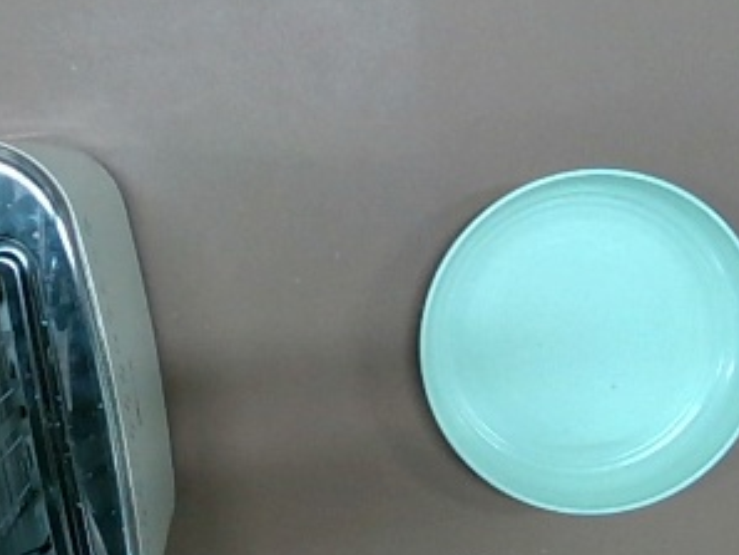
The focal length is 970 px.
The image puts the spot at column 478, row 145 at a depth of 57 centimetres.
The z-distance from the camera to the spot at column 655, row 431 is 60 centimetres.
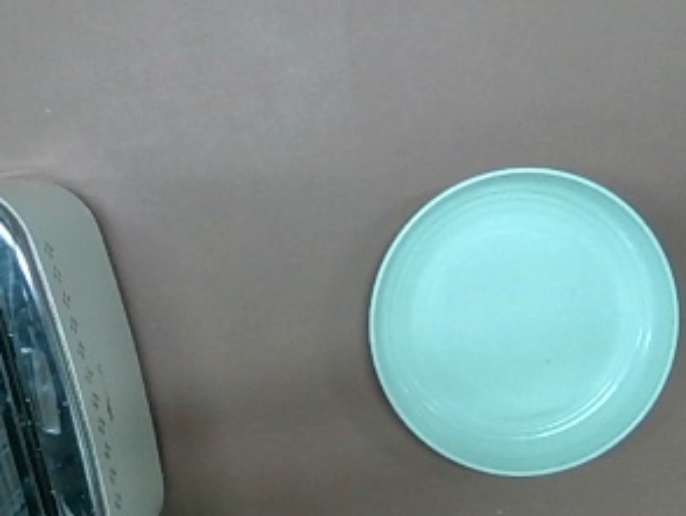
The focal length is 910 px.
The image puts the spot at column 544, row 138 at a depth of 60 centimetres.
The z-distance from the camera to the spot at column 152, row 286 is 59 centimetres.
